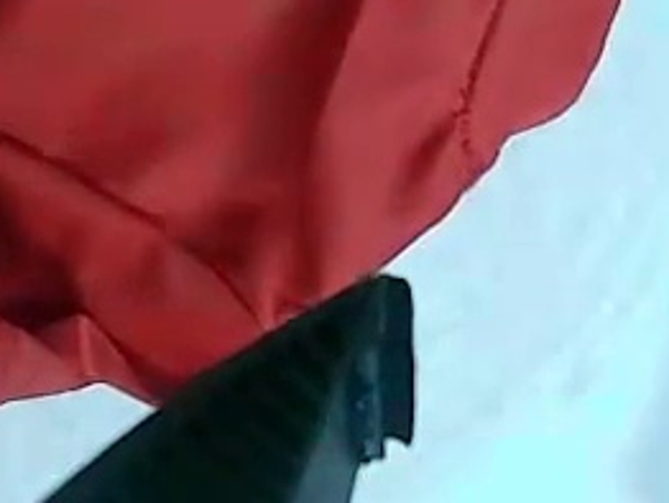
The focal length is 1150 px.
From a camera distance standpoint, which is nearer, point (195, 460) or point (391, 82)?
point (195, 460)

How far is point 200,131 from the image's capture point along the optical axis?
0.242 meters

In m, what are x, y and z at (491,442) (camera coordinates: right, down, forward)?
(0.037, 0.045, 0.273)

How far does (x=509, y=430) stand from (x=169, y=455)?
17.7 centimetres

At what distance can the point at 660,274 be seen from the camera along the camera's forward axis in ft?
0.851

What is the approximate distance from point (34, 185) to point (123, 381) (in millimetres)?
46

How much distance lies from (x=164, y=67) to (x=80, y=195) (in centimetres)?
3.2

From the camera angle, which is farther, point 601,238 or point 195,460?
point 601,238

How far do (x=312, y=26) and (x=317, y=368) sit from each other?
126mm

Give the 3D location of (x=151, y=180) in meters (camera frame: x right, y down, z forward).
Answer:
(-0.037, -0.015, 0.245)

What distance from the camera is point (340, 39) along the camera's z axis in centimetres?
23.0

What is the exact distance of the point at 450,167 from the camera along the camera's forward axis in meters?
0.240

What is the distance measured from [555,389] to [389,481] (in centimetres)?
4.4

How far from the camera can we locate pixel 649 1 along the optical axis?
0.774ft

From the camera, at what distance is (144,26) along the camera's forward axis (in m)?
0.231

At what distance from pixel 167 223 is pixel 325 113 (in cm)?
4.2

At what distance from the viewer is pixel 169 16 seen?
23.1 centimetres

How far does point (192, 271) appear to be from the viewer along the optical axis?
252 millimetres

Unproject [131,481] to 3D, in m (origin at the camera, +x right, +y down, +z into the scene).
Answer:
(-0.017, 0.019, 0.103)

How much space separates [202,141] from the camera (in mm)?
242
